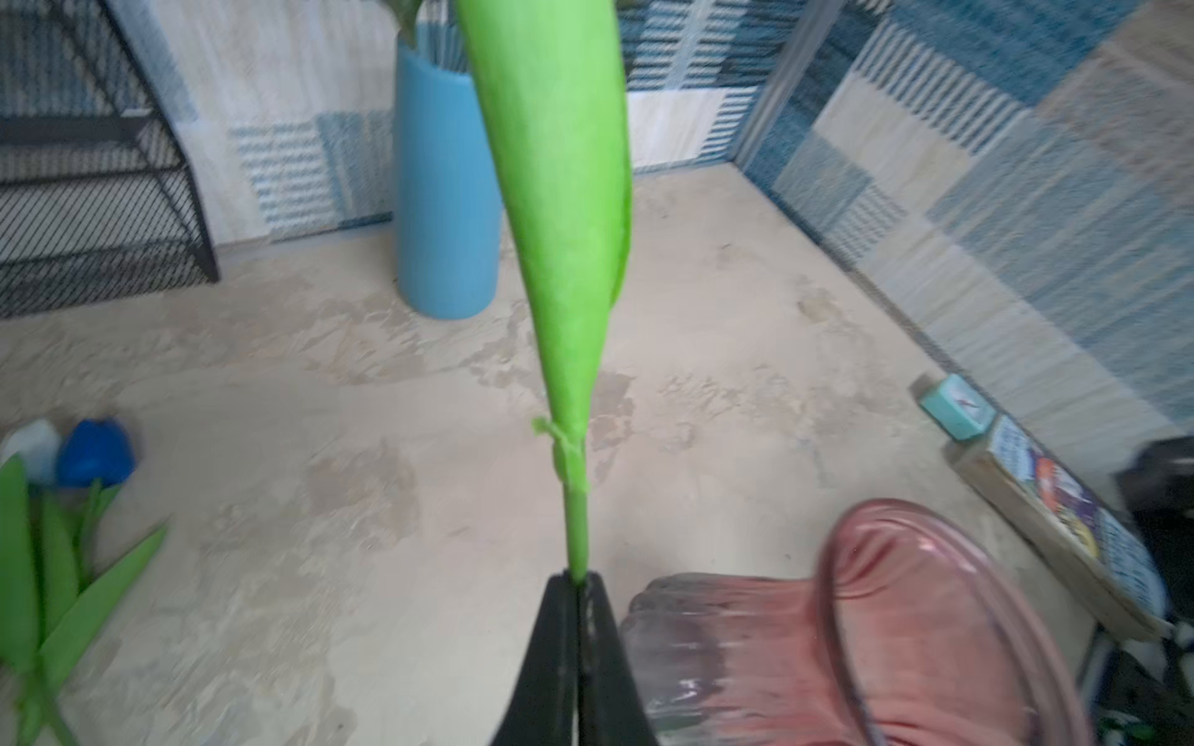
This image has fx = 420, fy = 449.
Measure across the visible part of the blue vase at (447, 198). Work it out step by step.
Actual span: about 20.5 cm
Edge pixels: (446, 71), (448, 319)
Span in the image = sqrt((448 - 446)^2 + (319 - 71)^2) = 248 px
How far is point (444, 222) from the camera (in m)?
0.334
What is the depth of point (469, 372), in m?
0.401
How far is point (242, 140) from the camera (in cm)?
37.3
